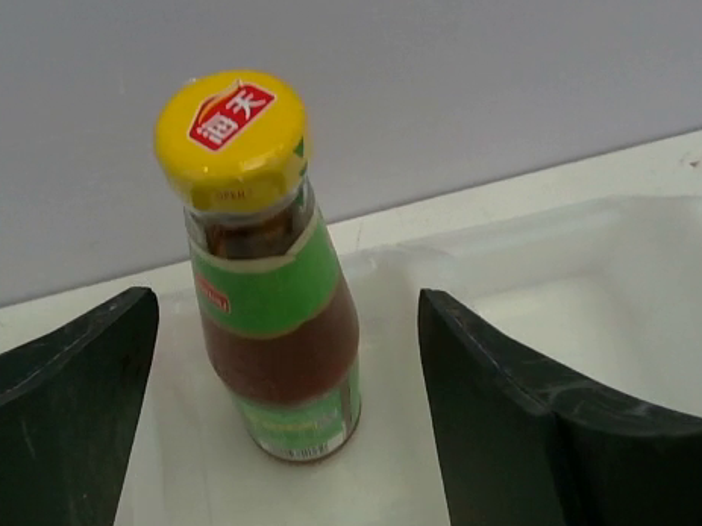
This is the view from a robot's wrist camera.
The spot at (219, 226) sits 5.0 in from the camera.
Comparing the slim sauce bottle seen at (269, 278) and the white divided tray seen at (681, 247), the smaller distance from the camera belongs to the slim sauce bottle.
distance from the spot at (420, 118) to the spot at (172, 47) is roughly 5.0 in
Relative to the camera, the spot at (132, 369) sits at a depth of 5.2 in.
By my estimate, the spot at (332, 332) is 7.0 in from the camera.
Of the spot at (172, 47) and the spot at (302, 311), the one farther from the camera is the spot at (172, 47).
Of the spot at (420, 118) and the spot at (528, 440), the lower depth value goes to the spot at (528, 440).
